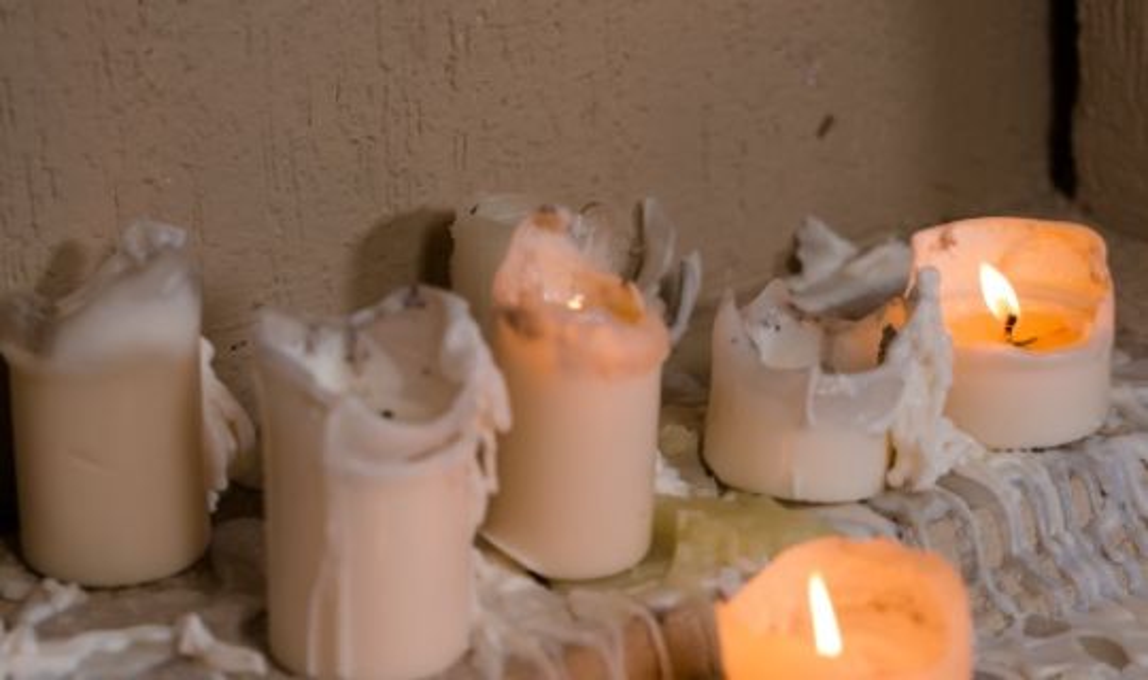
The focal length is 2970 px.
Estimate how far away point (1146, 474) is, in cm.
114.1
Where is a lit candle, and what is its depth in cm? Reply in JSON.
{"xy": [572, 409], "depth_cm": 100.5}
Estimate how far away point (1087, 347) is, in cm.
111.9
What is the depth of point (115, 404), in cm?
99.6
